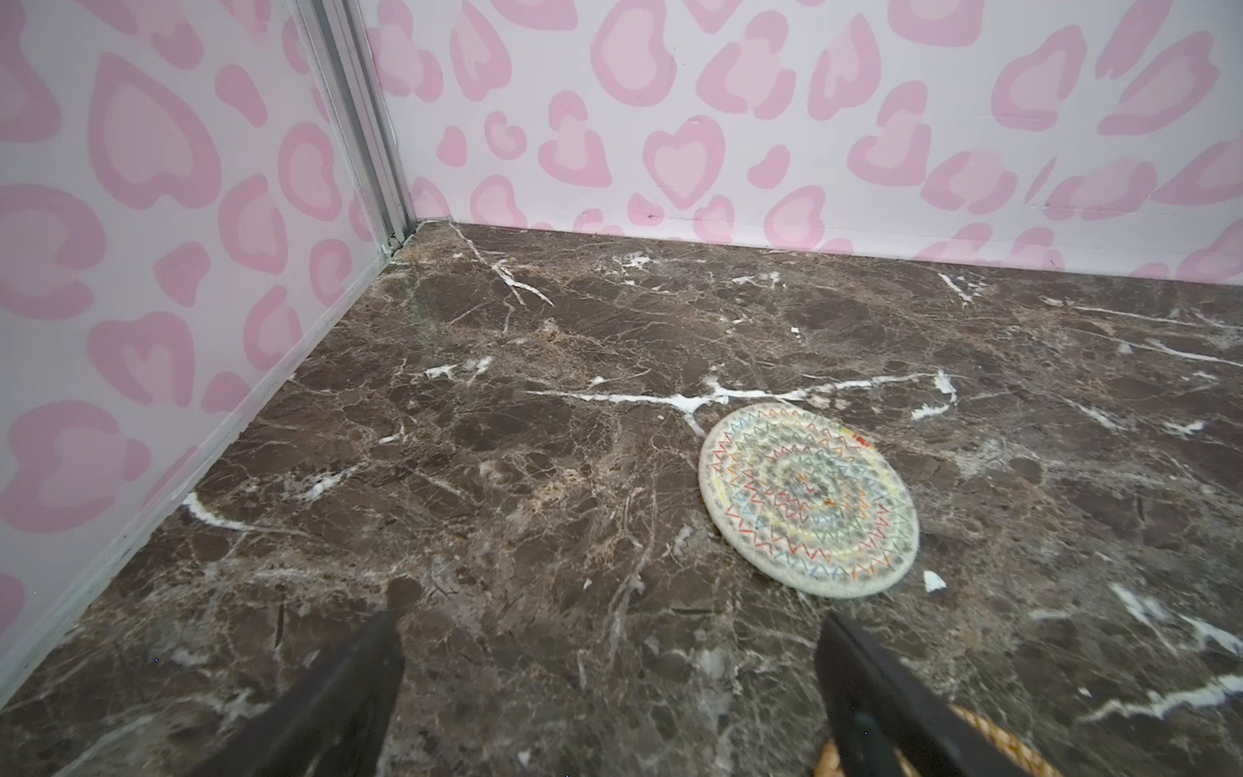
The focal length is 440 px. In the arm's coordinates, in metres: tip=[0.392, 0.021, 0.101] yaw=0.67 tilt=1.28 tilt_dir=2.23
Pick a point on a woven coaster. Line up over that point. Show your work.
Woven coaster: at (805, 497)
Spot straight below the gripper: (596, 738)
Error right in the picture ~ 0.105 m
Error up in the picture ~ 0.089 m
Picture right, in the arm's axes = (cos(yaw), sin(yaw)) = (cos(0.67), sin(0.67)) = (0.784, 0.621)
Picture up, in the arm's axes = (-sin(yaw), cos(yaw)) = (-0.621, 0.784)
Move = error right * picture right + error up * picture up = 0.105 * (0.784, 0.621) + 0.089 * (-0.621, 0.784) = (0.027, 0.135) m
Target = tip + move = (0.392, 0.021) + (0.027, 0.135) = (0.419, 0.156) m
Distance to move = sqrt(0.027**2 + 0.135**2) = 0.138 m
Already lined up (within 0.02 m)? 0.138 >= 0.02, so no
